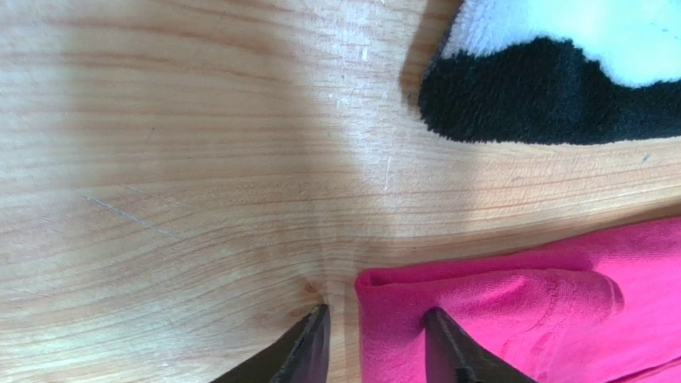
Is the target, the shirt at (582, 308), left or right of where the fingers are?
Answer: right
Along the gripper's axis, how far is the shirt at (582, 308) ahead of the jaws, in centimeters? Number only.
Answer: 2.0
